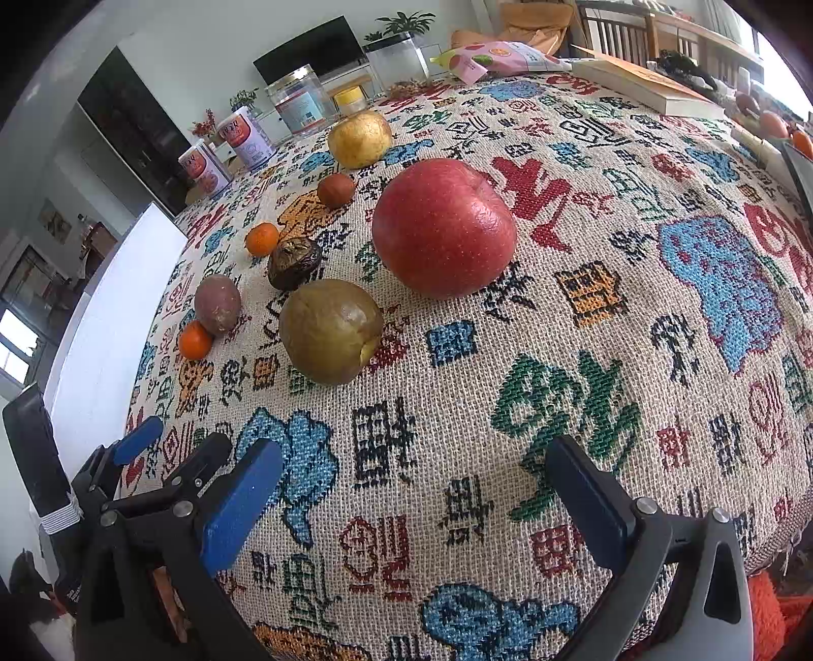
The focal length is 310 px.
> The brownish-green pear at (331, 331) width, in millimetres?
It measures about 47 millimetres.
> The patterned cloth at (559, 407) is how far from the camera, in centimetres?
Estimated at 11.5 centimetres.
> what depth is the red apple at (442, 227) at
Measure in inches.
That's 4.5 inches.
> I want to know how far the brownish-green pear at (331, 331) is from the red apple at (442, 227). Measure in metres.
I'd say 0.061 metres.
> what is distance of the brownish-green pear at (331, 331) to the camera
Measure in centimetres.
The brownish-green pear at (331, 331) sits about 12.4 centimetres away.
